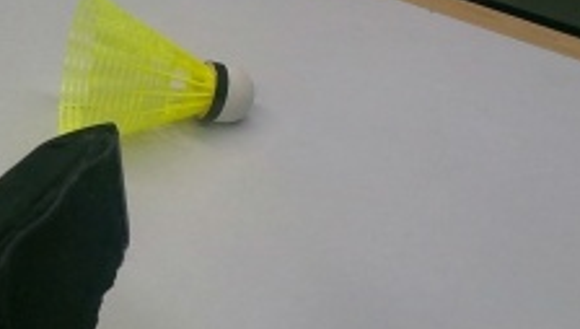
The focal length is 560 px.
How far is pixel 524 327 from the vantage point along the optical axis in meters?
0.197

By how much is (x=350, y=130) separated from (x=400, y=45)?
0.354 ft

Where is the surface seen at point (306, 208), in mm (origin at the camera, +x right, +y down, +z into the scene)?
(7, 17, 227)

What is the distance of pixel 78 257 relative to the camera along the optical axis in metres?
0.075

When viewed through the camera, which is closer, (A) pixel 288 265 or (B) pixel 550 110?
(A) pixel 288 265

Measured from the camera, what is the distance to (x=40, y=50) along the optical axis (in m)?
0.287

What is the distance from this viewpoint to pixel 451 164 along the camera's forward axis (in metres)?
0.264

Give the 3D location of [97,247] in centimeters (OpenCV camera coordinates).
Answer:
(-2.7, 1.1, 8.0)

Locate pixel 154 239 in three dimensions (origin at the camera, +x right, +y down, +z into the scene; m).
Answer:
(-0.048, 0.026, 0.204)

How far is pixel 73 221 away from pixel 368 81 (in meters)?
0.254

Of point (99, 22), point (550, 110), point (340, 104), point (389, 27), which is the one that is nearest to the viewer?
point (99, 22)

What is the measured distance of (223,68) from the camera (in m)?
0.246

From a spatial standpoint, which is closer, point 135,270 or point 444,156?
point 135,270

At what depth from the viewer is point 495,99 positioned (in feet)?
1.042

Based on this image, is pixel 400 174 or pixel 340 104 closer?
pixel 400 174

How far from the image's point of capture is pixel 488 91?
32.3 centimetres

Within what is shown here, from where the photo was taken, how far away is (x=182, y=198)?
0.727ft

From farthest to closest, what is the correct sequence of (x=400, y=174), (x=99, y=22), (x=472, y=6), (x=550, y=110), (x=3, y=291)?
(x=472, y=6) → (x=550, y=110) → (x=400, y=174) → (x=99, y=22) → (x=3, y=291)

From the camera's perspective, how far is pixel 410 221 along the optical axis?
231 millimetres

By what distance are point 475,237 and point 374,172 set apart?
0.051 metres

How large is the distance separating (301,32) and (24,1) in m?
0.164

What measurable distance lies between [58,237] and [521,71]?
1.115ft

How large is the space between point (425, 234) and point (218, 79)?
108 mm
